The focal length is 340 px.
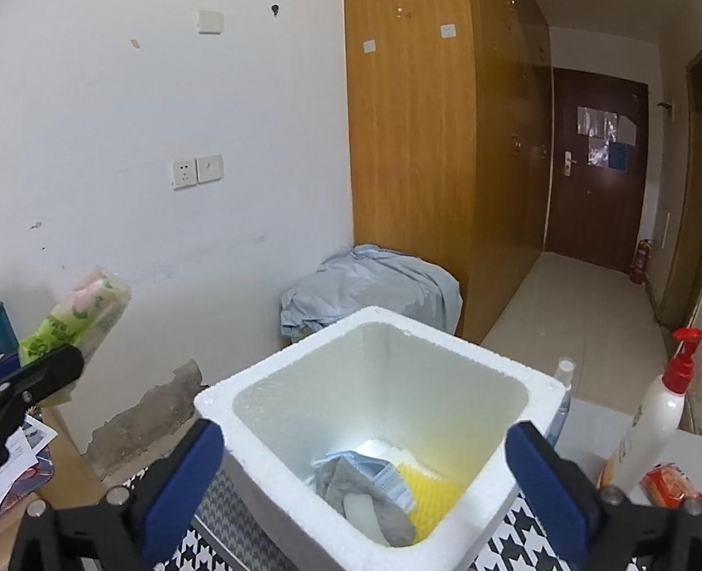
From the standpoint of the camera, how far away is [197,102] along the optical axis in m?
0.884

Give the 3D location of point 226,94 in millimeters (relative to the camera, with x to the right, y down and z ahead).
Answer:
(-410, -642, 951)

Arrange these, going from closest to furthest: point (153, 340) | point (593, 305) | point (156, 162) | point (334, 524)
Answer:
point (334, 524)
point (156, 162)
point (153, 340)
point (593, 305)

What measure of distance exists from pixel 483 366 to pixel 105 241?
0.974 metres

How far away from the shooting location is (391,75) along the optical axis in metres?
1.218

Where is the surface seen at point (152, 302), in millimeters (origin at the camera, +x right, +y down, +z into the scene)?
(-613, 38, 928)

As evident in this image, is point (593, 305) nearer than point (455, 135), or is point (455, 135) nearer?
point (455, 135)

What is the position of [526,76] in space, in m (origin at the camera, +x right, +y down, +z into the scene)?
(1.076, -1.370, 1.665)

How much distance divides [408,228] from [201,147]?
896mm

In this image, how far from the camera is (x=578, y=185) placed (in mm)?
2815

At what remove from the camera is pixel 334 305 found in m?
1.202

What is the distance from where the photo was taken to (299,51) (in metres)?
1.111

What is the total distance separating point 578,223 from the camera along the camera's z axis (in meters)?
2.941

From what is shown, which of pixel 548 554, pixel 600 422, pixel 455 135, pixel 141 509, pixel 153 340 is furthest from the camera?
pixel 455 135

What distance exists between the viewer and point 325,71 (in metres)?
1.238

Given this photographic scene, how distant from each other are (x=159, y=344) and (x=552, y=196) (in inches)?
141.49

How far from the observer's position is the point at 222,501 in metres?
0.277

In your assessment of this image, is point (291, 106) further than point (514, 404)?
Yes

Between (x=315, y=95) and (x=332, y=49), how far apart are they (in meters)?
0.254

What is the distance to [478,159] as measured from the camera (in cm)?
117.2

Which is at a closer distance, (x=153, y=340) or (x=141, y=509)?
(x=141, y=509)

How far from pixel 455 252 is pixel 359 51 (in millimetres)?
989

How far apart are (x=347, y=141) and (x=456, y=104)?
534 mm
